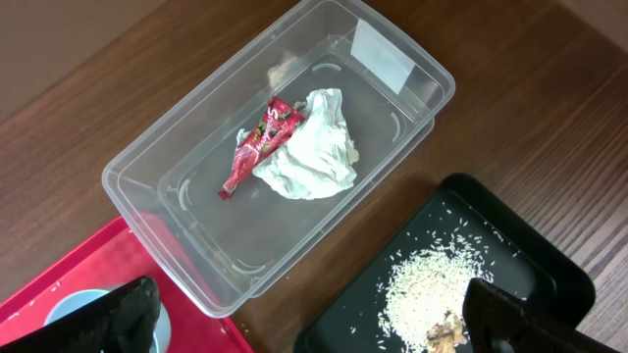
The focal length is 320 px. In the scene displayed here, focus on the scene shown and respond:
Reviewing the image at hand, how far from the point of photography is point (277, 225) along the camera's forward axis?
15.14 inches

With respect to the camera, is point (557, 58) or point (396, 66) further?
point (557, 58)

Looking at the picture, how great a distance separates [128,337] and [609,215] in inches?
19.58

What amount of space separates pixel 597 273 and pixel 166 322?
19.23 inches

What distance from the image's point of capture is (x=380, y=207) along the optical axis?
38.8cm

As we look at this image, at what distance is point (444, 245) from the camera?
1.214ft

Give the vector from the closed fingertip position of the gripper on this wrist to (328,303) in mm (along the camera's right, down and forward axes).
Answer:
(20, 110, 264)

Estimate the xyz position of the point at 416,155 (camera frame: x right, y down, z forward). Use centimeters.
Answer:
(13.4, -2.6, 40.4)

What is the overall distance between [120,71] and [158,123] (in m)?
0.211

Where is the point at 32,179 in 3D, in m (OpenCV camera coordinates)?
(-0.367, 0.005, 0.416)

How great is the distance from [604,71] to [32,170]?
2.543 feet

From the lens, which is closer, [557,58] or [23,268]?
[23,268]

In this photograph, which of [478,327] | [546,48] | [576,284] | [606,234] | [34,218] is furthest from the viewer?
[546,48]

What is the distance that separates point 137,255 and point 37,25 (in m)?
0.394

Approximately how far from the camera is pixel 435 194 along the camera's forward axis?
0.382m

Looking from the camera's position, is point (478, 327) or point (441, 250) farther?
point (441, 250)

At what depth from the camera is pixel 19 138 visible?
0.432m

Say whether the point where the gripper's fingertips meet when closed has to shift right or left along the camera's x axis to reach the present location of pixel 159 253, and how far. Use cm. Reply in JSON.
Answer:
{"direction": "left", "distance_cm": 13.5}

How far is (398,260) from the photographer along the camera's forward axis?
1.208ft

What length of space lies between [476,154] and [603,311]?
0.216 metres

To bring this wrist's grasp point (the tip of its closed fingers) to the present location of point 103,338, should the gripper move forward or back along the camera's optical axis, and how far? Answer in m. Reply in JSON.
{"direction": "back", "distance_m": 0.024}

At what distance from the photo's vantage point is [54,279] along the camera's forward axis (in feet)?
1.232

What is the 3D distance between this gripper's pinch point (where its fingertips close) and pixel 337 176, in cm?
27.2

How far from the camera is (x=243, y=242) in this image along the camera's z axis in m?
0.381

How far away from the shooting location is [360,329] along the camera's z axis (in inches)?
13.87

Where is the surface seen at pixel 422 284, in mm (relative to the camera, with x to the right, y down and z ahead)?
(127, 124, 360)

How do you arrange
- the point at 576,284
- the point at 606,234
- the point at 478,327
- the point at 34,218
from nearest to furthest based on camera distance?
the point at 478,327 < the point at 576,284 < the point at 606,234 < the point at 34,218
